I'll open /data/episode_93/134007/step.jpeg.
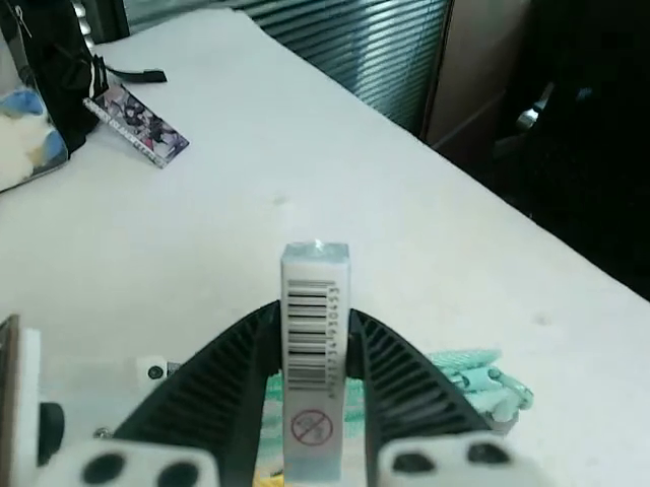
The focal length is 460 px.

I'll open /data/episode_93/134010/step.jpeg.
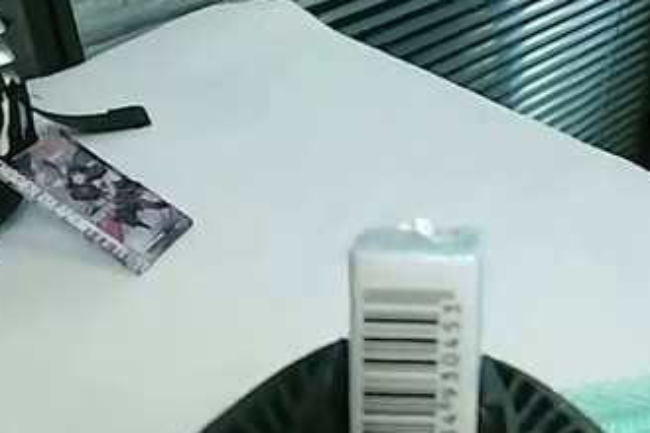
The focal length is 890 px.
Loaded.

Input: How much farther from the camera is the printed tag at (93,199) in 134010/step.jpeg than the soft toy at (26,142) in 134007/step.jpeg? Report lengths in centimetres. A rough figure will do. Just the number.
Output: 6
